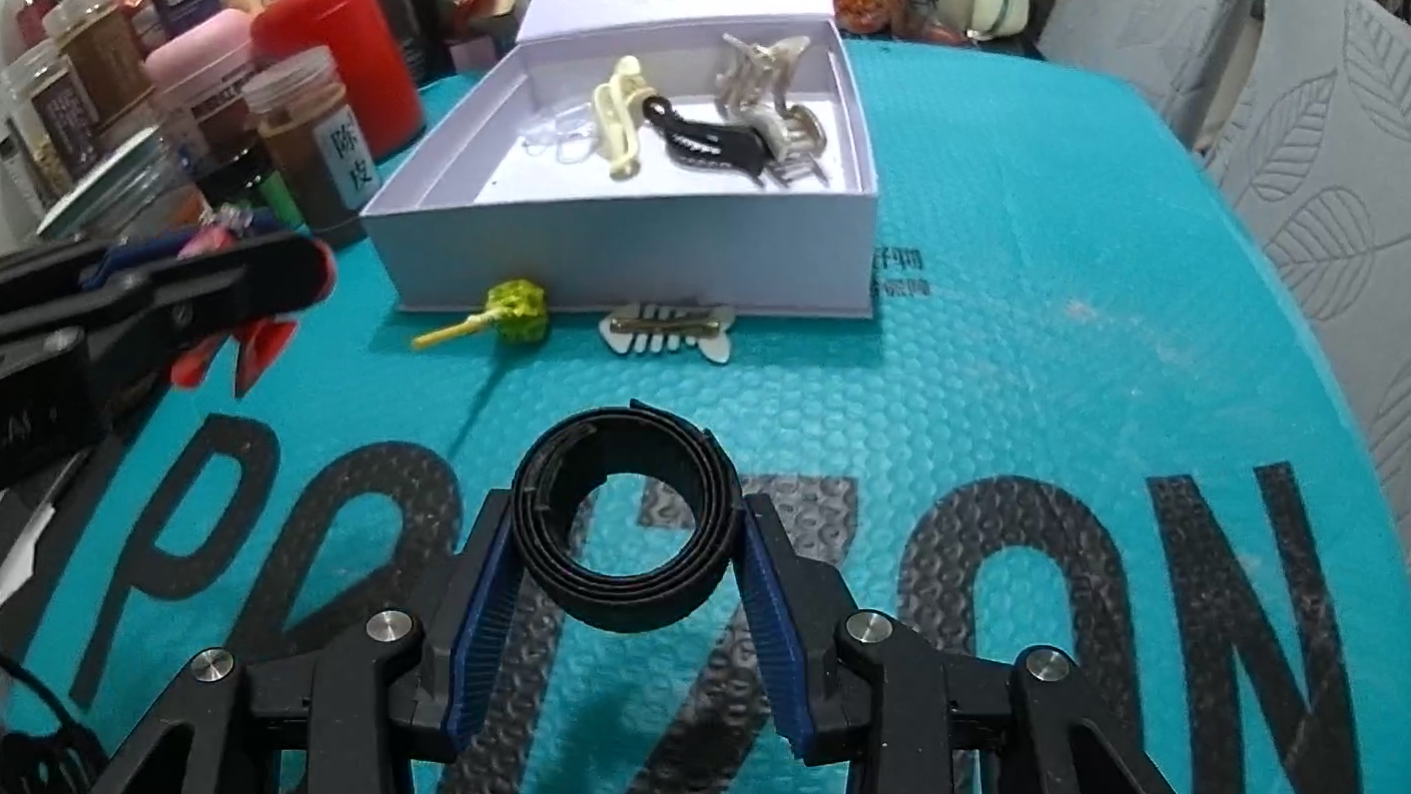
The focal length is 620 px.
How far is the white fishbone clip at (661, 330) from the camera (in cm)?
25.6
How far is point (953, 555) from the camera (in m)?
0.16
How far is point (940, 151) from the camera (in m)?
0.31
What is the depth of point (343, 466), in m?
0.23
